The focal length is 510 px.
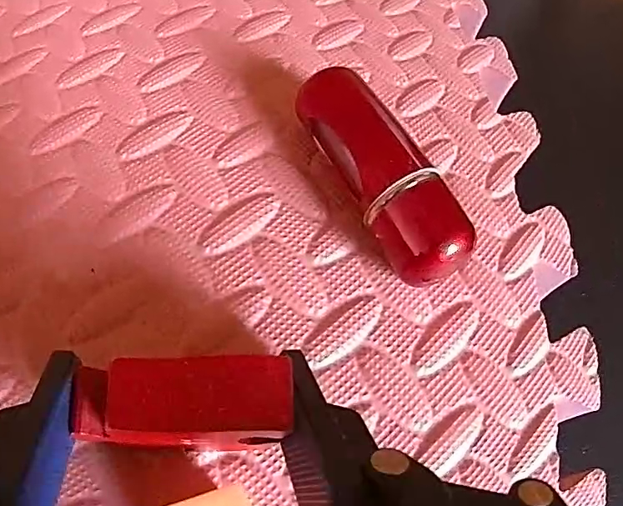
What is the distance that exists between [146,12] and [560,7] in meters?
0.244

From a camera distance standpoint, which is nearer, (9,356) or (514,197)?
(9,356)

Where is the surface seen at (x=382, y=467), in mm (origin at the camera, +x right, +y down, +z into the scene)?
(14, 36, 82)

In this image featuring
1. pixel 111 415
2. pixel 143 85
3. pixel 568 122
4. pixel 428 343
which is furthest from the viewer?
pixel 568 122

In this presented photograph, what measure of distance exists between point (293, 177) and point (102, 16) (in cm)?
11.0

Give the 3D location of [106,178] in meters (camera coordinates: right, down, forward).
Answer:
(-0.063, -0.023, 0.148)

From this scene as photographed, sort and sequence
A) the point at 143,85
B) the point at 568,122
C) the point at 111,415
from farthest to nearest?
the point at 568,122 → the point at 143,85 → the point at 111,415

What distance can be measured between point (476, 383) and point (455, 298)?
2.6cm

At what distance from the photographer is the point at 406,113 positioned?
0.183 m

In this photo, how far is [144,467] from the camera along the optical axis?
0.371 feet

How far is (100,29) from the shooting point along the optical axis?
7.06 inches

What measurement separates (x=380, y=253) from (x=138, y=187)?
7.6 centimetres

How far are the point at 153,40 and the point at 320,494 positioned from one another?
17.0 cm

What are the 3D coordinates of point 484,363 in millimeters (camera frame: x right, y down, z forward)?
(52, 32, 143)

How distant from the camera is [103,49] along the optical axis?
17.4 centimetres

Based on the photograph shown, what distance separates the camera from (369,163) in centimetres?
14.1

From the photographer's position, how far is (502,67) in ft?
0.689

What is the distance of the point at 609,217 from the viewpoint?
0.183 metres

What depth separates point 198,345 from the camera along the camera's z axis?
0.428ft

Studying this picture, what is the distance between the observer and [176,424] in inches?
3.58

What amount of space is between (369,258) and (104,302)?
77 mm

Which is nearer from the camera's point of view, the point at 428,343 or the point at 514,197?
the point at 428,343

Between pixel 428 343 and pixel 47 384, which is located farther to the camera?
pixel 428 343
